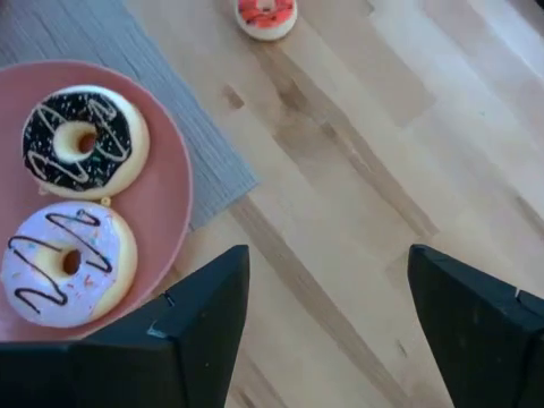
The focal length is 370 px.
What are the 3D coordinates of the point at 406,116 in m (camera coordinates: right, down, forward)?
(0.112, -0.073, 0.300)

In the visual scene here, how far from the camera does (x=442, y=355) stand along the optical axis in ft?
0.282

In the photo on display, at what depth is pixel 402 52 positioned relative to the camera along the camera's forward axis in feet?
1.018

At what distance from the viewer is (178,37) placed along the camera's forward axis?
0.315 m

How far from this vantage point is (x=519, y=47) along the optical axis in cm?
30.9

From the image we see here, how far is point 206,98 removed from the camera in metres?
0.305

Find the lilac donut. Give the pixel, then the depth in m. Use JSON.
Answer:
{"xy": [66, 261], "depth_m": 0.252}

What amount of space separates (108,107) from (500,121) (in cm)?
30.7

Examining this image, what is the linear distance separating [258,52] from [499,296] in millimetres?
288

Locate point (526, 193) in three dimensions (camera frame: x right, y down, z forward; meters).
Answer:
(0.209, -0.009, 0.286)

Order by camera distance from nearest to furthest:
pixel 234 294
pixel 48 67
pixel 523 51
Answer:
pixel 234 294
pixel 48 67
pixel 523 51

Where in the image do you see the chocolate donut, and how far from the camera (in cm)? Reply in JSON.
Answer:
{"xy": [84, 135], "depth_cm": 27.3}

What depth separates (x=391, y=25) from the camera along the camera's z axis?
31.5 cm

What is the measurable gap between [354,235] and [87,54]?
0.849 feet

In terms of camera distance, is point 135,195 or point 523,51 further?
point 523,51

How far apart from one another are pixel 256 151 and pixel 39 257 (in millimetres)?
163

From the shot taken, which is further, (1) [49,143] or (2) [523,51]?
(2) [523,51]

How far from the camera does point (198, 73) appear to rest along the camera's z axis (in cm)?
30.9

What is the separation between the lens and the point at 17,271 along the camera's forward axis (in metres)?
0.239
